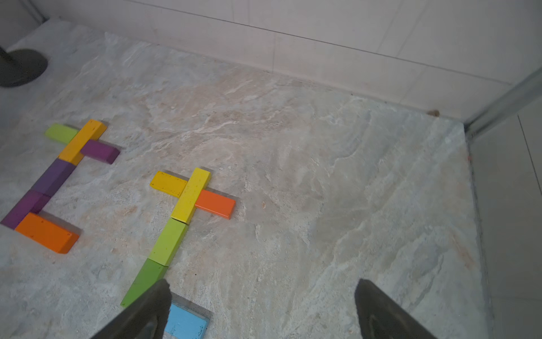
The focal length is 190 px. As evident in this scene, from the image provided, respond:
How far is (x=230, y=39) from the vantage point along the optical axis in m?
0.439

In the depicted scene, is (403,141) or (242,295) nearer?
(242,295)

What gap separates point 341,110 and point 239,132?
233 mm

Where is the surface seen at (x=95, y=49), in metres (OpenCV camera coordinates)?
(-0.458, -0.334, 0.521)

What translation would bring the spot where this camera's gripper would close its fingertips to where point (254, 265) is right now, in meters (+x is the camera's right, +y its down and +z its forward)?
(-0.013, 0.070, 0.194)

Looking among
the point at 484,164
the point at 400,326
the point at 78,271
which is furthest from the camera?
the point at 484,164

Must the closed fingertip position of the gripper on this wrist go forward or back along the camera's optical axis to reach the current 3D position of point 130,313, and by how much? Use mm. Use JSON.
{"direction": "back", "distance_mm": 26}

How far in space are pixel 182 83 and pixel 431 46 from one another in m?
0.514

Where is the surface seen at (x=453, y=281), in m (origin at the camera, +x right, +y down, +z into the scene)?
(0.283, 0.140, 0.280)

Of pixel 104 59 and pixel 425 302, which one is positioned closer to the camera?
pixel 425 302

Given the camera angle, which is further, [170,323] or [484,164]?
[484,164]

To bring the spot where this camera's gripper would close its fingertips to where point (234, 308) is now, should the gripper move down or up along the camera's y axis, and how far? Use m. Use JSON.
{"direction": "down", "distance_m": 0.117}

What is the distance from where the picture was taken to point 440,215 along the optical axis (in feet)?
1.056

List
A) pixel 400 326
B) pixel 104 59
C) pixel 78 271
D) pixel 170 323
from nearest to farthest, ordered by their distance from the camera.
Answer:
pixel 400 326, pixel 170 323, pixel 78 271, pixel 104 59

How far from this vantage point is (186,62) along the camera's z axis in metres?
0.498

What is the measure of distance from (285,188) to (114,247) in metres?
0.292

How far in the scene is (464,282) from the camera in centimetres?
27.9

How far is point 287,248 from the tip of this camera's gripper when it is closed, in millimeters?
214

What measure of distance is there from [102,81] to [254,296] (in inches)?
22.57

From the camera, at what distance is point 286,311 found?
0.264 meters

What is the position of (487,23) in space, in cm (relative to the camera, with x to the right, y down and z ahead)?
(35.5, -23.0, 30.0)

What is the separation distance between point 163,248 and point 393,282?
34.4 centimetres

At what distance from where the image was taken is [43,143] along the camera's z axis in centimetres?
38.8

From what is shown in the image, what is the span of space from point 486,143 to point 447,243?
0.240 meters

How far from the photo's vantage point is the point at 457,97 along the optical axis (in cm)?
38.4

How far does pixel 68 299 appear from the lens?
27.0cm

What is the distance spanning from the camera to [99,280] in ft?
0.920
